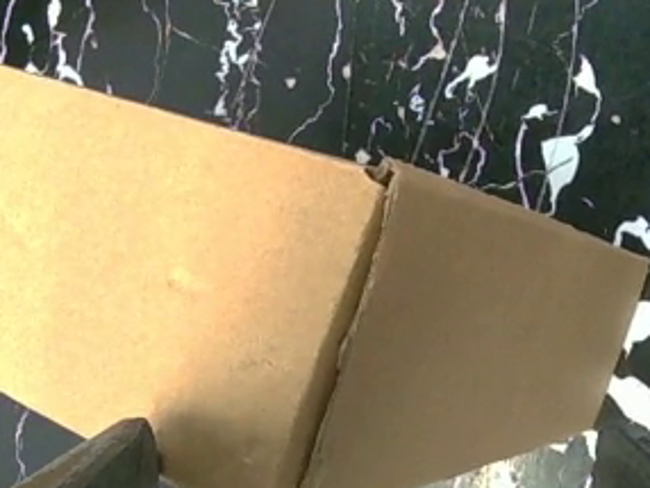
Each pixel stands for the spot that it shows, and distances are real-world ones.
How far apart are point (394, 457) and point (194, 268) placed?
0.05 meters

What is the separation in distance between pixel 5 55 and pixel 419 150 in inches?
9.69

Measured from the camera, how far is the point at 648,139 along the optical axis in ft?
0.97

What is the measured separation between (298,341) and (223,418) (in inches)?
0.73

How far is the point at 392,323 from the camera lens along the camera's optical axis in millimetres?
148

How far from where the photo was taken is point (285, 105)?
0.38 meters

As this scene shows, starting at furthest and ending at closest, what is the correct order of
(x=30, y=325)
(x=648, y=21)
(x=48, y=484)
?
(x=648, y=21) → (x=30, y=325) → (x=48, y=484)

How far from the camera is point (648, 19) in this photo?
301 mm

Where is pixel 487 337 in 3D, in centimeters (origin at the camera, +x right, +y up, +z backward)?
(3.4, -2.0, -18.6)

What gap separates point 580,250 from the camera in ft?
0.74

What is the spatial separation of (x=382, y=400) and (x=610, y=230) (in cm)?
17.2

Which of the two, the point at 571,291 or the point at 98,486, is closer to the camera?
the point at 98,486

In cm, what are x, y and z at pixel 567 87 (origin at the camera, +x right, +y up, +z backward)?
(8.5, 5.5, -31.3)

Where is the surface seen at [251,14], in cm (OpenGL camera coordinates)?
(-3.1, 9.7, -39.2)

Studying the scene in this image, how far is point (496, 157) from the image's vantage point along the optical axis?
324 mm

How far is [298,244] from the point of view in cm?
14.2

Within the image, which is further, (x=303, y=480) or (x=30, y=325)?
(x=30, y=325)

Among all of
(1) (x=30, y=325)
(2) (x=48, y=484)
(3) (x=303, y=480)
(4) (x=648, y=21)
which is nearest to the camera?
(2) (x=48, y=484)

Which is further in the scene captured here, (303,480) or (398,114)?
(398,114)

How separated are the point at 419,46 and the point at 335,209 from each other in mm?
220

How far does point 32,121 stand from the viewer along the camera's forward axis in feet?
0.58

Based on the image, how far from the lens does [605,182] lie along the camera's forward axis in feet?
0.99

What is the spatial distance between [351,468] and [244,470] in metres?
0.02
